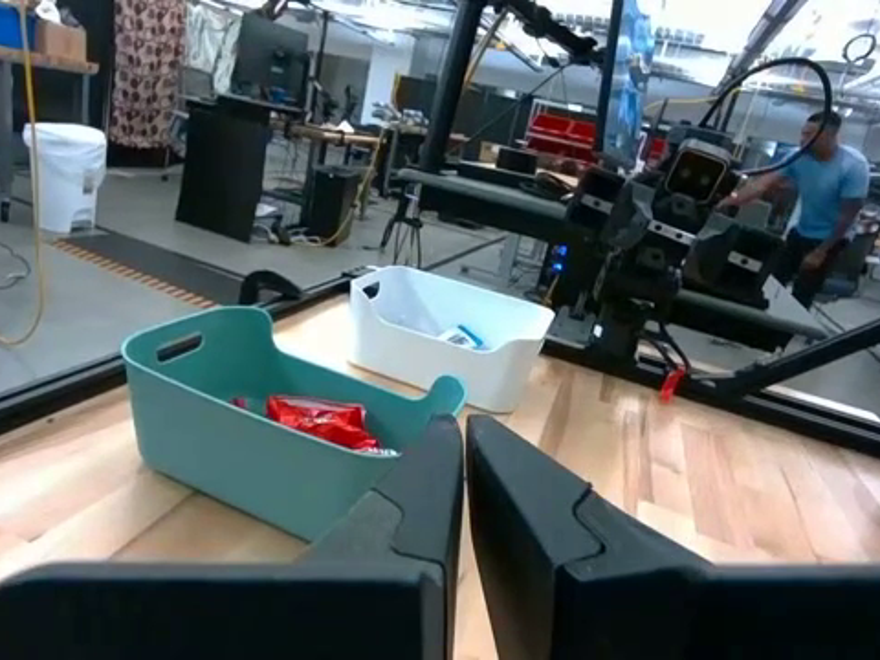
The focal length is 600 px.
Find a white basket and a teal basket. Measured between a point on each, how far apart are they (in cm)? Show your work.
White basket: pixel (411, 303), depth ≈ 69.5 cm
Teal basket: pixel (204, 360), depth ≈ 44.1 cm
Gap across the image ≈ 16.4 cm
Depth gap = 69.5 - 44.1 = 25.4 cm
Distance = sqrt(gap across the image^2 + depth gap^2) = sqrt(16.4^2 + 25.4^2) = 30.2 cm
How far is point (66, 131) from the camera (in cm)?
353.6
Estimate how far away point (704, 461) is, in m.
0.557
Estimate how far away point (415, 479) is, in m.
0.078
